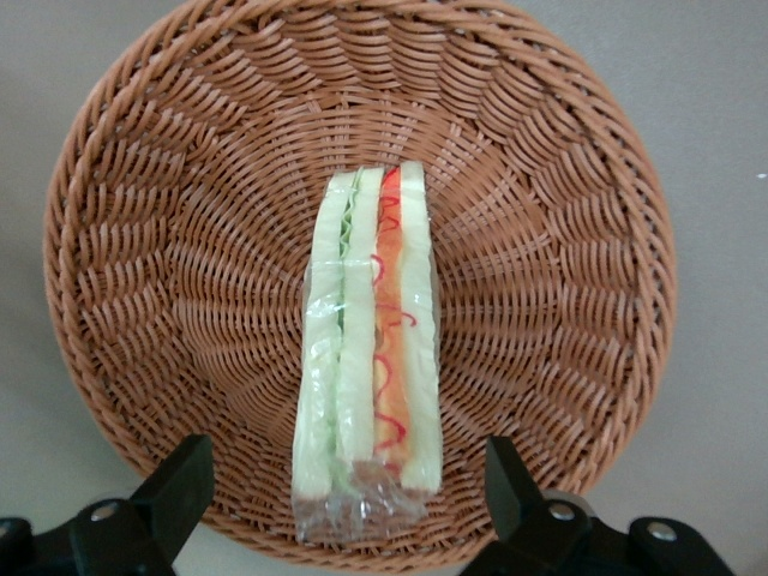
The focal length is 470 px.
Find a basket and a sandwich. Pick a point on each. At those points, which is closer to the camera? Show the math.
Basket: pixel (552, 301), depth ≈ 24.3 cm
Sandwich: pixel (369, 348), depth ≈ 15.8 cm
Compare the depths: 15.8 < 24.3
Answer: sandwich
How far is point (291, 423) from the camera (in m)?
0.285
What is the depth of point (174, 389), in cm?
27.3
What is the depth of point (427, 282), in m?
0.168
